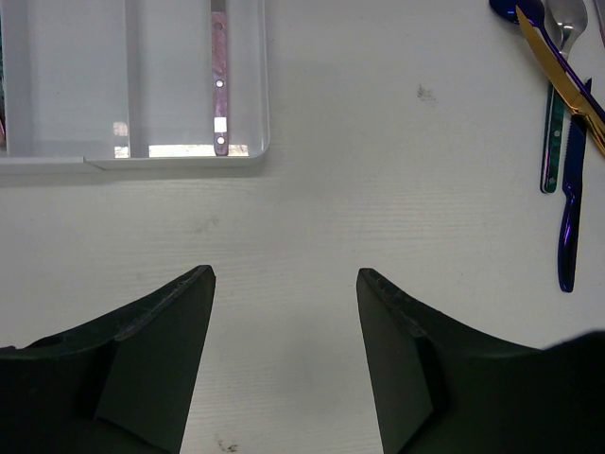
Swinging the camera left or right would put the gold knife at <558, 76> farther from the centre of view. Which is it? Left
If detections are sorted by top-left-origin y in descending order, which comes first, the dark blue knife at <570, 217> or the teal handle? The dark blue knife
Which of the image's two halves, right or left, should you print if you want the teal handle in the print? Right
